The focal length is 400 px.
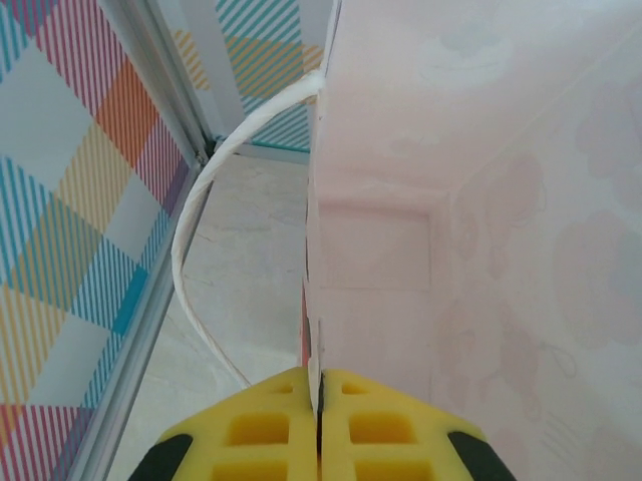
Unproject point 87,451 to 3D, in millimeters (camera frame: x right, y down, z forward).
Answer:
(-256, 236, 438)

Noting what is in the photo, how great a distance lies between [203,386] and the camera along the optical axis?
0.43 metres

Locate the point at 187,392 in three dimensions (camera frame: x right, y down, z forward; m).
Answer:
(-0.140, 0.164, 0.427)

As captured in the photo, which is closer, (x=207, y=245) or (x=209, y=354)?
(x=209, y=354)

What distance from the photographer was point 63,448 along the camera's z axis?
420 mm

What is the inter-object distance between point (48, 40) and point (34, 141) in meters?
0.08

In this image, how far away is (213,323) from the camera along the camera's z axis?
0.46 metres

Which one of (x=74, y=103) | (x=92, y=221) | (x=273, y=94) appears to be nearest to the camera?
(x=74, y=103)

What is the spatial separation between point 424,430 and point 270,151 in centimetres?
53.6

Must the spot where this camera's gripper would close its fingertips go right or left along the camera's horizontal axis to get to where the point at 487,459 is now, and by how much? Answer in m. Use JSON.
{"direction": "right", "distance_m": 0.023}

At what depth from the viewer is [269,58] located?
435 millimetres

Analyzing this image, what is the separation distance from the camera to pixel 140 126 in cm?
46.4

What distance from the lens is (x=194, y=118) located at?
52.8 cm

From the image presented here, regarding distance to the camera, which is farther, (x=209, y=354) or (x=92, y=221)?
(x=209, y=354)

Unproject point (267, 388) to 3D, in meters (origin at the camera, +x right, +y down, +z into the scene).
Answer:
(-0.010, 0.029, 0.078)

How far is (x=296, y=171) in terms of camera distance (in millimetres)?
541

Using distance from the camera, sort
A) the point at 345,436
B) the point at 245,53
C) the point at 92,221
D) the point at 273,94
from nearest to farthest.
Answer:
the point at 345,436
the point at 92,221
the point at 245,53
the point at 273,94

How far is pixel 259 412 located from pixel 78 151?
0.39 meters

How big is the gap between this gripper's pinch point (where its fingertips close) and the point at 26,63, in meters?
0.35

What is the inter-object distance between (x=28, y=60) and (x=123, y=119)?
130mm

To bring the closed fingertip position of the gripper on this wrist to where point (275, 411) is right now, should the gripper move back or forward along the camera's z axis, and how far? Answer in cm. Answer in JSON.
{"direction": "back", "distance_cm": 2.4}

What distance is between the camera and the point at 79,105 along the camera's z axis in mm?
361

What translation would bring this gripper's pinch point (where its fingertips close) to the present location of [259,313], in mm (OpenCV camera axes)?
(-66, 48, 368)

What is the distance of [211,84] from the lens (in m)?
0.49

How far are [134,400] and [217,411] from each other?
431 millimetres

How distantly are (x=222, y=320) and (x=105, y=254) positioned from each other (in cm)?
14.9
